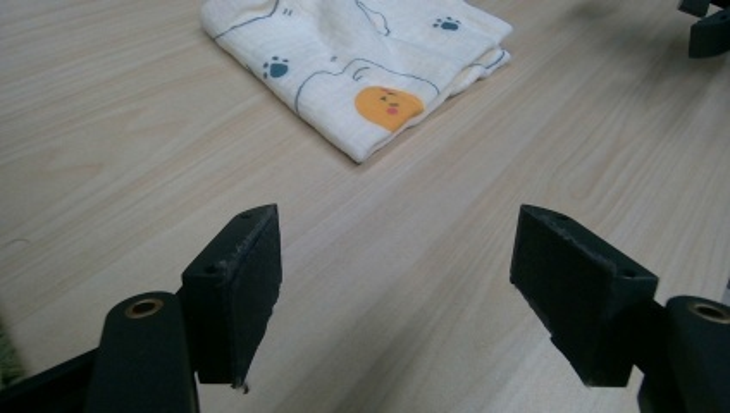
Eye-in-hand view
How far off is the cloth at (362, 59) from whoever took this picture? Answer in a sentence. Judging by eye, the cloth at (362, 59) is 20.7 centimeters from the camera.
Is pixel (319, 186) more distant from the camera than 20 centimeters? No.
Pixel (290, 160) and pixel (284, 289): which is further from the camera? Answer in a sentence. When pixel (290, 160) and pixel (284, 289) are compared by camera distance, the farther is pixel (290, 160).
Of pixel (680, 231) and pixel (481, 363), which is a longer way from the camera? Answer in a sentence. As for pixel (680, 231) and pixel (481, 363), the farther away is pixel (680, 231).
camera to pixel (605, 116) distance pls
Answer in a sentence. Pixel (605, 116) lies at roughly 22.4 centimeters from the camera.
